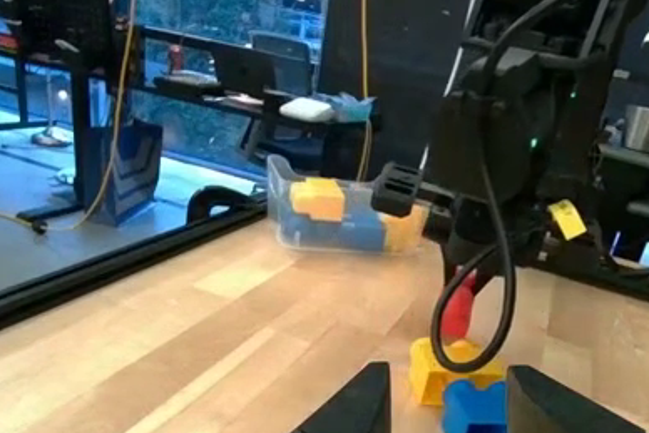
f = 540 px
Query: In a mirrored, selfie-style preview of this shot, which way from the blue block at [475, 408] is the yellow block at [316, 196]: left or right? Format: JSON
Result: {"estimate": "right"}
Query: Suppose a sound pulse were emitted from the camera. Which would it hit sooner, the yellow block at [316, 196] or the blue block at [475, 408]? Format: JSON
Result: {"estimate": "the blue block"}
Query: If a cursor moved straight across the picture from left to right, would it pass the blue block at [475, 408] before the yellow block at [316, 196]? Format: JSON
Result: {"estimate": "no"}
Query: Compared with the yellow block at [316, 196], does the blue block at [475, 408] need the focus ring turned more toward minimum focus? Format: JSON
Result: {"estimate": "yes"}
